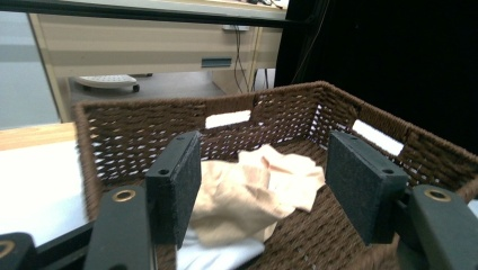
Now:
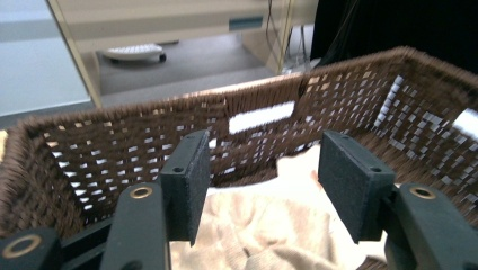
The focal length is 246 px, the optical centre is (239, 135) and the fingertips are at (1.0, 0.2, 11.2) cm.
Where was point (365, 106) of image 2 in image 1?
[301, 119]
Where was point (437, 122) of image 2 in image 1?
[343, 129]
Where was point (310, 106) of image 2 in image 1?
[261, 114]
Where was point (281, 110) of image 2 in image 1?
[241, 115]
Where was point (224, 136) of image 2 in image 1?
[202, 129]
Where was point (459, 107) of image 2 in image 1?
[353, 118]
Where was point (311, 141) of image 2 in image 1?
[263, 141]
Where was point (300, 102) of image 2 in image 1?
[254, 111]
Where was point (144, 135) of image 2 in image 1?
[150, 122]
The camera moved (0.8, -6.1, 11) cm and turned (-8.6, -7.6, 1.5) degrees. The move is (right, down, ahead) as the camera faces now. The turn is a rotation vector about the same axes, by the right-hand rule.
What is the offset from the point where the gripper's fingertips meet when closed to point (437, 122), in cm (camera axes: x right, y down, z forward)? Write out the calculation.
In image 1: (343, 129)
Lens distortion: small
Corrected for the turn = (343, 129) rotated by (8.6, 7.6, -1.5) degrees = (386, 86)
Parallax in x = 386 − 437 = -51 px
Pixels from centre = 386 − 239 = 147 px
Depth = (focal length × move right − pixels from centre × move ahead) / parallax = (246 × 0.8 − 147 × 11) / (-51) = (196.8 − 1617) / (-51) = -1420.2 / (-51) = 27.8 cm
Right of the camera ≈ 22.8 cm
Down from the camera ≈ -1.5 cm
From the fingertips = (right, down, depth) − fingertips = (22.8, -1.5, 27.8) − (1.0, 0.2, 11.2) = (21.8, -1.7, 16.6) cm
Between the fingers? no
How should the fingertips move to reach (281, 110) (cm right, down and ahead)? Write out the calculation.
In image 1: (241, 115)
Lens distortion: small
Corrected for the turn = (241, 115) rotated by (8.6, 7.6, -1.5) degrees = (273, 76)
Parallax in y = 76 − 110 = -34 px
Pixels from centre = 76 − 135 = -59 px
Depth = (focal length × move down − pixels from centre × move ahead) / parallax = (246 × (-6.1) − (-59) × 11) / (-34) = (-1500.6 − (-649)) / (-34) = -851.6 / (-34) = 25.0 cm
Right of the camera = (x − centre x) × depth / focal length = (281 − 239) × 25.0 / 246 = 4.3 cm
Down from the camera = (y − centre y) × depth / focal length = (110 − 135) × 25.0 / 246 = -2.5 cm
From the fingertips = (right, down, depth) − fingertips = (4.3, -2.5, 25.0) − (1.0, 0.2, 11.2) = (3.3, -2.7, 13.8) cm
Between the fingers? no
